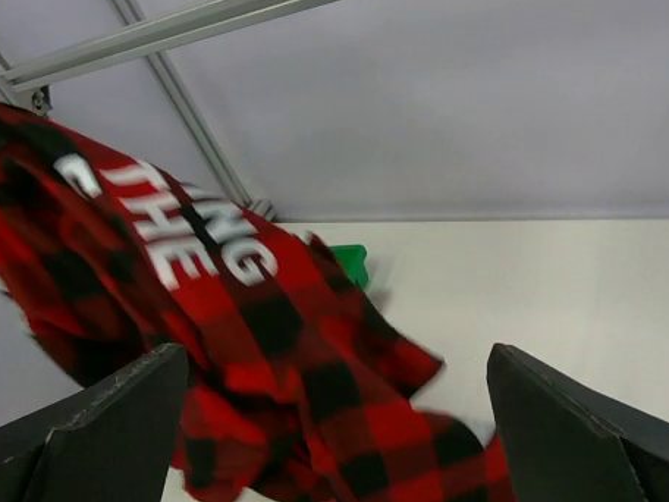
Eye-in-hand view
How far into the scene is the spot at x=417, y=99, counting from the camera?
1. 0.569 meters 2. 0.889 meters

2

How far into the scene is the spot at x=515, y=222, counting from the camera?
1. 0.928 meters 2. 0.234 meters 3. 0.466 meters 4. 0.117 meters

1

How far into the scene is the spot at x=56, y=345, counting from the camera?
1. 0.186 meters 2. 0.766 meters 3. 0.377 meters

3

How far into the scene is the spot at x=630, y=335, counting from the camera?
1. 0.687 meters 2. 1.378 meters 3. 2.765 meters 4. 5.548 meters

1

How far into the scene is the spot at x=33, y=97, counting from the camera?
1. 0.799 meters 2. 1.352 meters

1

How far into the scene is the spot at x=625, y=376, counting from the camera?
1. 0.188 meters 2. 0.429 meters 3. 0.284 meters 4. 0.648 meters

4

